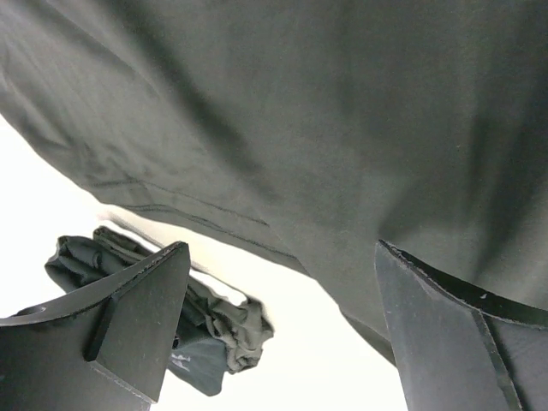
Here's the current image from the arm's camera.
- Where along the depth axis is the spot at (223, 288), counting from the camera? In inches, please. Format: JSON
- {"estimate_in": 13.1}
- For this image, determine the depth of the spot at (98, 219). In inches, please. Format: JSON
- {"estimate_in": 16.2}
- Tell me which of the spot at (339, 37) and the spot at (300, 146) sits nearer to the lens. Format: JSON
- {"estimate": "spot at (339, 37)"}
